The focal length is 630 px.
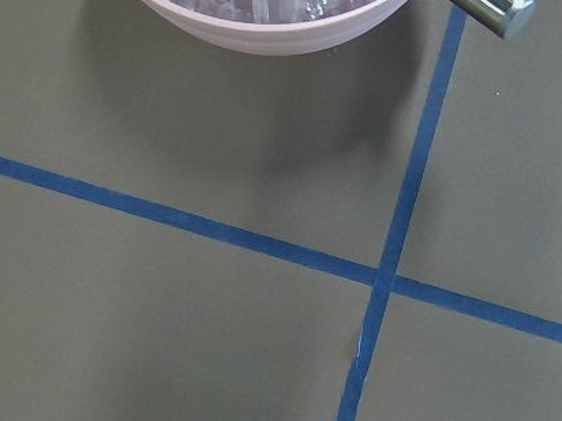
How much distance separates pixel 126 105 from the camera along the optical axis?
1.214ft

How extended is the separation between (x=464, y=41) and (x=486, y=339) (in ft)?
0.57

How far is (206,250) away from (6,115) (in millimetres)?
141

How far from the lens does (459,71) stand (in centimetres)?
36.5

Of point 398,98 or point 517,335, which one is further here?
point 398,98

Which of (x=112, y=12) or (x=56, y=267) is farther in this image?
(x=112, y=12)

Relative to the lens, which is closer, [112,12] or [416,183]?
[416,183]

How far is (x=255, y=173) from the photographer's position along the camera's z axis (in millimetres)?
359

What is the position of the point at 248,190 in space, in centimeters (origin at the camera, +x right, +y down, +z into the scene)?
(-1.8, -1.2, 35.8)

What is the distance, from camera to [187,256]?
0.35m

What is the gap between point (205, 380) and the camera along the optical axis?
34.2cm

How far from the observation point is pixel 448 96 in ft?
1.19

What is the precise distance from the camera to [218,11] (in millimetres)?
325

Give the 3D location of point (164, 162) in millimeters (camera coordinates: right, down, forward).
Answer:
(-66, -27, 363)

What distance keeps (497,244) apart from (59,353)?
0.808 ft

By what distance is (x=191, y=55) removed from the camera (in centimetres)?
37.3

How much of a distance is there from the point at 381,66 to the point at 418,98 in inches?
1.15

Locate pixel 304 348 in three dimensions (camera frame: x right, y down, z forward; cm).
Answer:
(1.3, 7.4, 34.2)

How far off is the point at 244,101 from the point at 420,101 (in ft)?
0.34

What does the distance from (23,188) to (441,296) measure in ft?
0.79

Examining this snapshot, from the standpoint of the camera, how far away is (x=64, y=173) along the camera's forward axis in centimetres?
36.5
